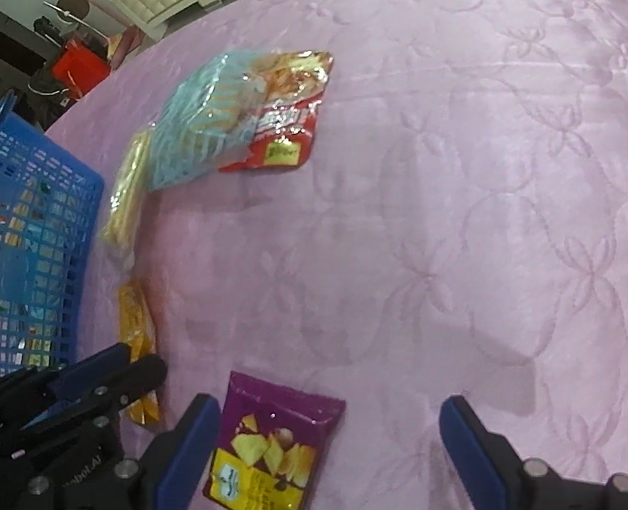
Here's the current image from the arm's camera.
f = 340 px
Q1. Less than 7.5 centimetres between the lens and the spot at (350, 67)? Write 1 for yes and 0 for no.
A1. 0

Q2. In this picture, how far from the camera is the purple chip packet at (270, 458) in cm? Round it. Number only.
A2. 12

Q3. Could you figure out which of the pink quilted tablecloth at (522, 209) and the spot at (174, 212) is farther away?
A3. spot at (174, 212)

